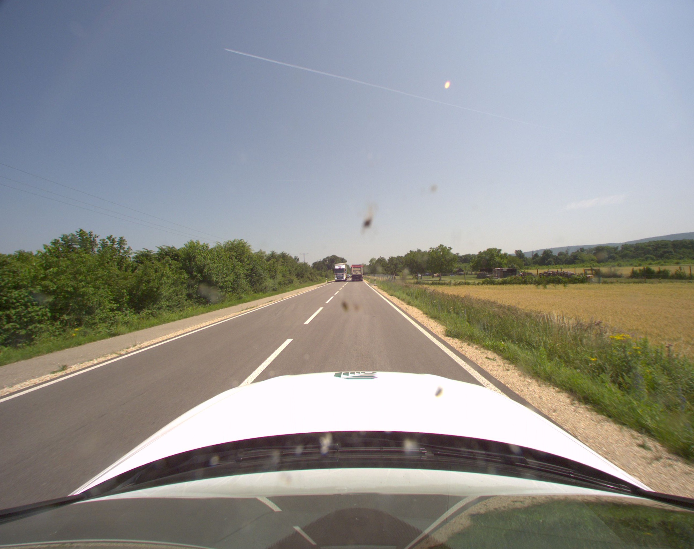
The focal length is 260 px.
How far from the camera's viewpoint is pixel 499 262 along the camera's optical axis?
2759 inches

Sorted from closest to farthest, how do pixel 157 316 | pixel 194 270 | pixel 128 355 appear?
pixel 128 355
pixel 157 316
pixel 194 270

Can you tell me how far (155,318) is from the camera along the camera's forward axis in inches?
450

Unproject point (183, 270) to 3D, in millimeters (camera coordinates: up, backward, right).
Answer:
(124, -14422, -9374)

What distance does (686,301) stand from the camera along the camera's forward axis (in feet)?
43.9

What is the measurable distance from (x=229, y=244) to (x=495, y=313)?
2867cm

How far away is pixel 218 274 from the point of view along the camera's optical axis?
54.9 feet

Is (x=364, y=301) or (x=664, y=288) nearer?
(x=364, y=301)

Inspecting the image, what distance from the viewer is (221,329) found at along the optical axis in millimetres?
7919

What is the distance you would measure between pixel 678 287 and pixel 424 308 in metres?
24.4

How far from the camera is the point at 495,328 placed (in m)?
7.01

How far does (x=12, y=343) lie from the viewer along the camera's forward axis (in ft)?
23.9

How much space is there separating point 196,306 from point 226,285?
369 cm

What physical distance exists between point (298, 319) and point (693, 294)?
81.7 ft

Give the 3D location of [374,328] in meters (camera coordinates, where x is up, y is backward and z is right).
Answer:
(-1.54, -7.32, 0.63)

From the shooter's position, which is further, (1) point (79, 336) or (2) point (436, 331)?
(1) point (79, 336)

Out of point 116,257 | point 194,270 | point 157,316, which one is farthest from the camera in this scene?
point 116,257

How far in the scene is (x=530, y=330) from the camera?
591 cm

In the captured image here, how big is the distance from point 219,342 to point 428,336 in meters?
5.09

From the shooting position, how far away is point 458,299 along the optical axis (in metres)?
9.67

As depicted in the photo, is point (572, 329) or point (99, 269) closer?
point (572, 329)

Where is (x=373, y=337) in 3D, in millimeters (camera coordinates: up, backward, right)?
(-1517, -6156, 504)

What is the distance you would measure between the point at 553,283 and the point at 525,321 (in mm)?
32672
